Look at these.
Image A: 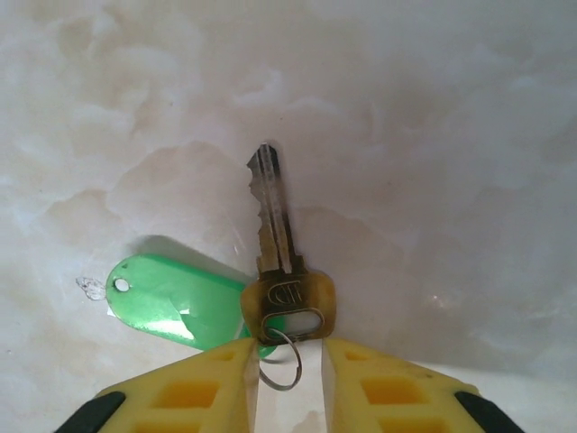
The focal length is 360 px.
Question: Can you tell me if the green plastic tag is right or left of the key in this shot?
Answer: Left

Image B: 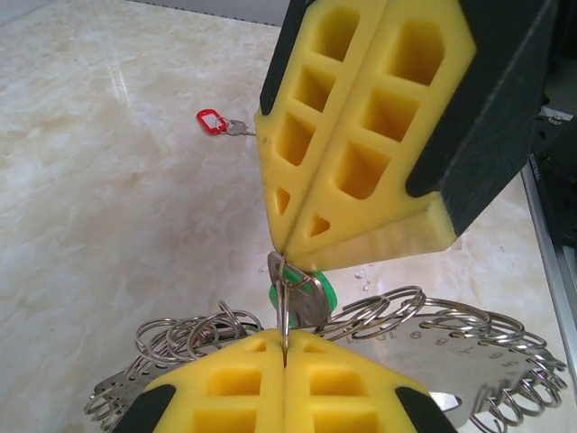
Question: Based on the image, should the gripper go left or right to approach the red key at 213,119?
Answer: Left

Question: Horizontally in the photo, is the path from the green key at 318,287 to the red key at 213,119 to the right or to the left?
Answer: Left

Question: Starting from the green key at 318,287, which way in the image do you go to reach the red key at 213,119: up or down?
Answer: Up

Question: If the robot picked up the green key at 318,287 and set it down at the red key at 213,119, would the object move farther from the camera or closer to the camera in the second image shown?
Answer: Farther

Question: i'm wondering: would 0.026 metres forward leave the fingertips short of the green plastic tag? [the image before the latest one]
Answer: No

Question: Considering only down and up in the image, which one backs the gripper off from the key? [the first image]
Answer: Down

